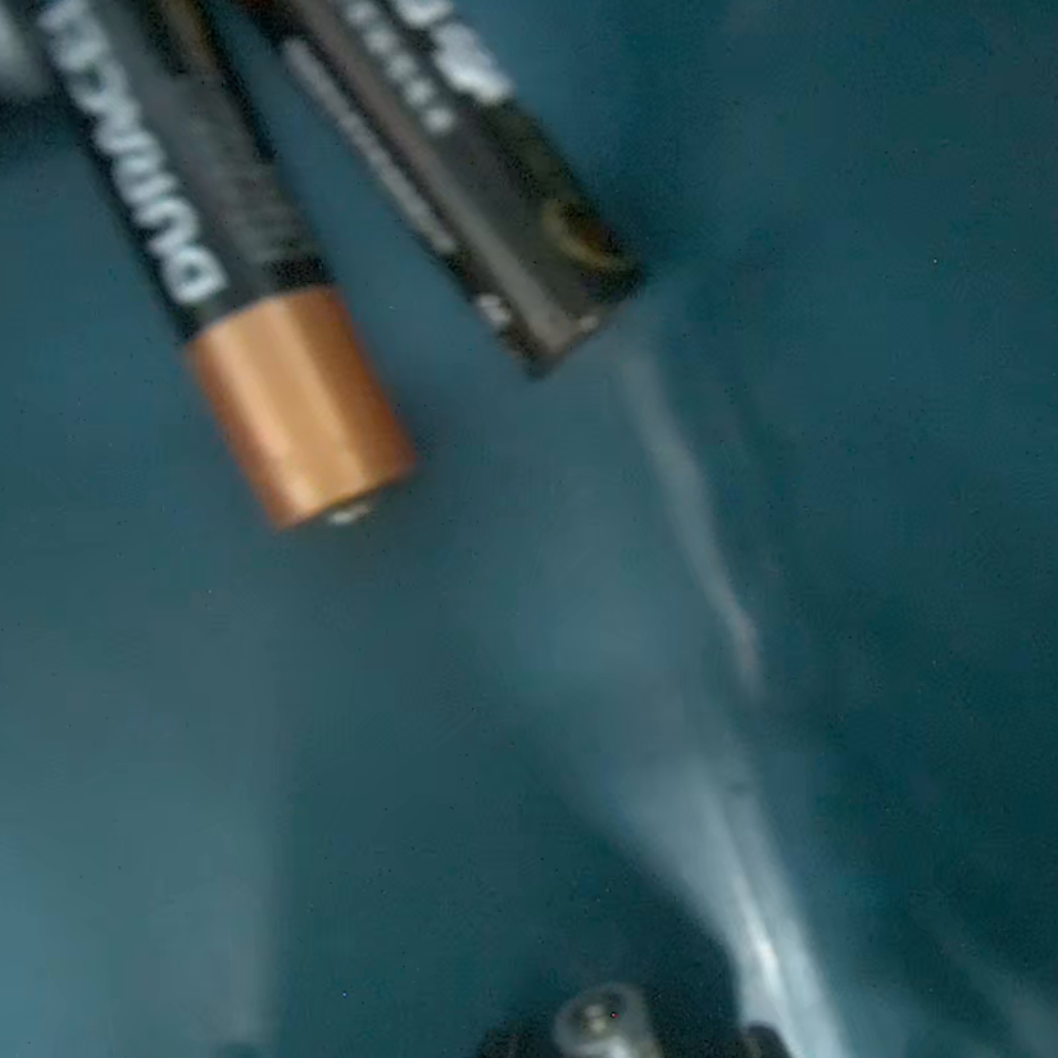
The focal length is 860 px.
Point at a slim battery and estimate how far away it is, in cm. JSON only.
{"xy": [113, 14], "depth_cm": 6.7}
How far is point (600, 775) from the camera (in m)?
0.089
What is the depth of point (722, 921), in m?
0.091
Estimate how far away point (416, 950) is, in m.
0.090
